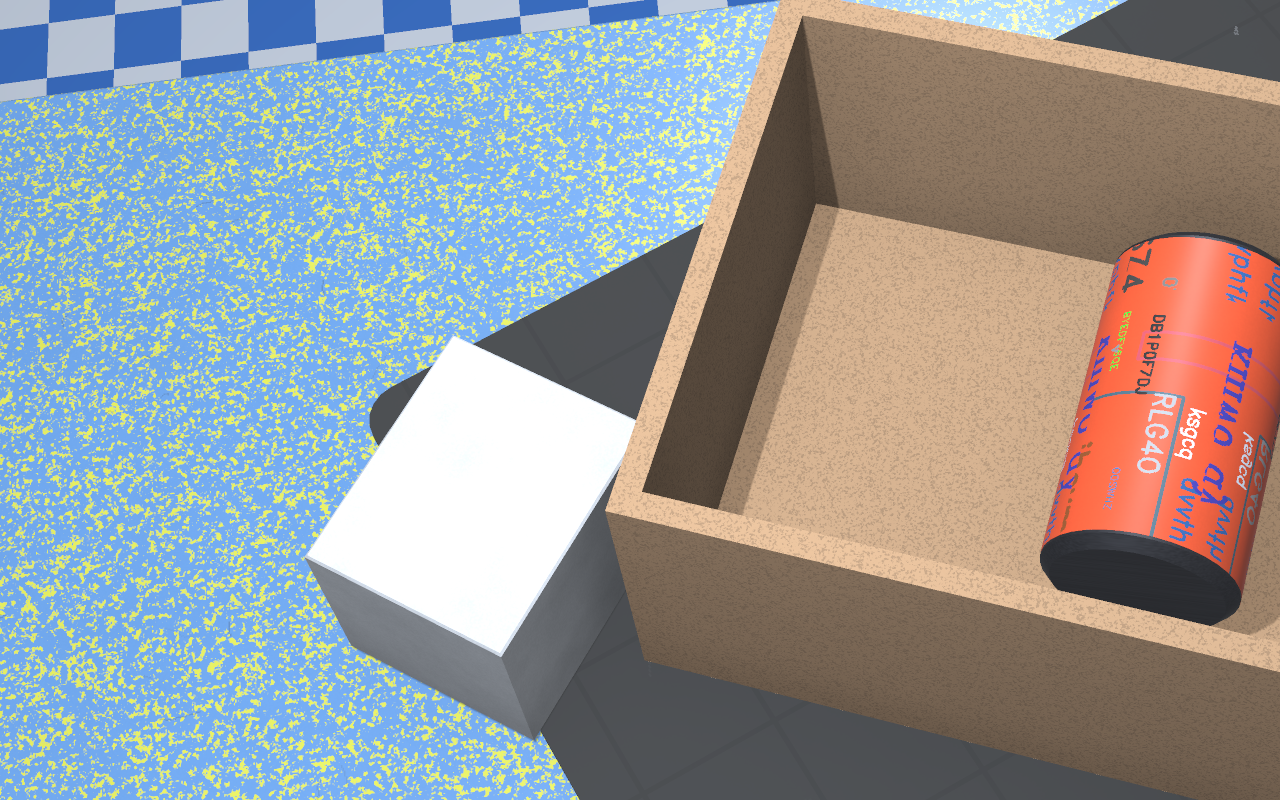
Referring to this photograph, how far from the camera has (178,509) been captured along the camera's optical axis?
0.91 meters

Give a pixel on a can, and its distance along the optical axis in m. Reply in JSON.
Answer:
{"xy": [1172, 431], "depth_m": 0.807}

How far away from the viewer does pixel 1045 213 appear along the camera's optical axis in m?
0.90

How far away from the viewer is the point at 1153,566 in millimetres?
797

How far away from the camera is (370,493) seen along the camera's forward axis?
0.82m

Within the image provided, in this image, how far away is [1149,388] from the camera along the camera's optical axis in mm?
816

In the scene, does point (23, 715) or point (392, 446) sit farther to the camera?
point (23, 715)

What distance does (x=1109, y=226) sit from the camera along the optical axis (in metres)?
0.89

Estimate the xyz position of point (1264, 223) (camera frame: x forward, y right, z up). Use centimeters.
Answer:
(86.1, 21.5, 6.1)

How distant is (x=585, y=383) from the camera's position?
91.6 cm

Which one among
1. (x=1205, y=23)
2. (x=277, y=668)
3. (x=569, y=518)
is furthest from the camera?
(x=1205, y=23)

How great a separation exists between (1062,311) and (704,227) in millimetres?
171

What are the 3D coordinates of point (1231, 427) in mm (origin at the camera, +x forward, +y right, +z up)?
(811, 192, -9)

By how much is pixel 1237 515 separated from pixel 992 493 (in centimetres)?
9.9

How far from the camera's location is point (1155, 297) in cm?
83.5

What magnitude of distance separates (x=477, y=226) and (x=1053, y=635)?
12.43 inches

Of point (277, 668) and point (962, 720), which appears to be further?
point (277, 668)

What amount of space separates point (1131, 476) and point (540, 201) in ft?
0.88
